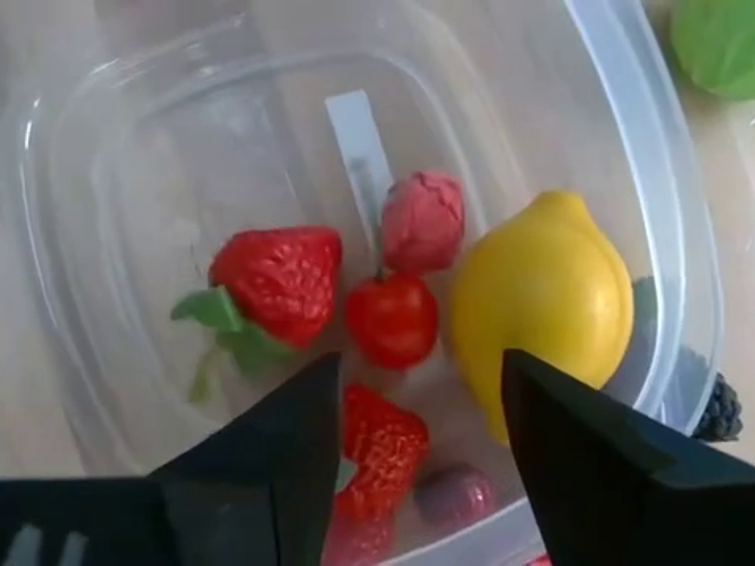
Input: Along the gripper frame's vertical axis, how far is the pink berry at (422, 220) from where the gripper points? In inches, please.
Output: In the gripper's own frame, the vertical correction needed to align with the pink berry at (422, 220) is 1.0 inches up.
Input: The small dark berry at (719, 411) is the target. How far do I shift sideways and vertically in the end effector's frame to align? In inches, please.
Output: To center the small dark berry at (719, 411) on the tool axis, the gripper moves 3.3 inches to the right and 1.0 inches down.
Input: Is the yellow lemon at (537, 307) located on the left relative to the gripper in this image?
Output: no
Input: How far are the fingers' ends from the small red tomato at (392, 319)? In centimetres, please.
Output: Measured from the fingertips, the small red tomato at (392, 319) is 2.1 centimetres away.
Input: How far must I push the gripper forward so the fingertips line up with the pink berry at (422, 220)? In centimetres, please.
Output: The pink berry at (422, 220) lies ahead of the gripper tips, along the gripper axis, by 2.9 centimetres.
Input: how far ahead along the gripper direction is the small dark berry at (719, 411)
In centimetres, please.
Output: To be level with the small dark berry at (719, 411), the gripper must still advance 2.4 centimetres.
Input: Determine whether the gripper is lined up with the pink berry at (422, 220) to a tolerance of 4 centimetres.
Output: yes
